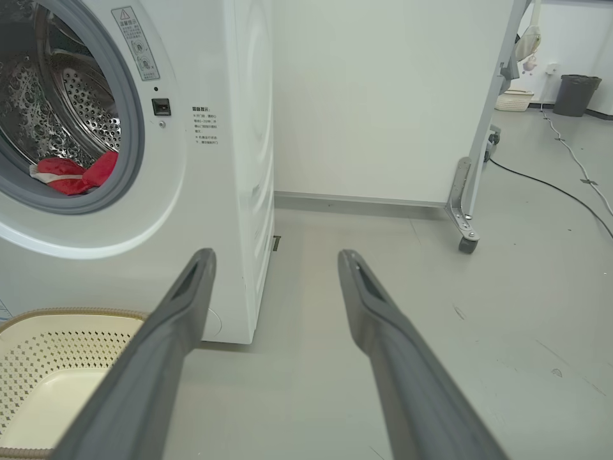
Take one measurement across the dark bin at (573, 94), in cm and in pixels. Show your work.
Physical span ≈ 24.3 cm
Opposite edges: (558, 90), (590, 99)
Span in pixels = √((590 − 558)² + (99 − 90)²) = 33 px
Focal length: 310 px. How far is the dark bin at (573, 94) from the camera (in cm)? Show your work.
Depth = focal length × physical span / span in pixels = 310 × 24.3 / 33 = 228.3 cm
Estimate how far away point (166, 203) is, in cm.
44.9
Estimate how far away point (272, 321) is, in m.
0.664
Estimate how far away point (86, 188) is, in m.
0.522
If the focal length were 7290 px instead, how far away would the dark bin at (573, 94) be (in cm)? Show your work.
Depth = focal length × physical span / span in pixels = 7290 × 24.3 / 33 = 5368.1 cm
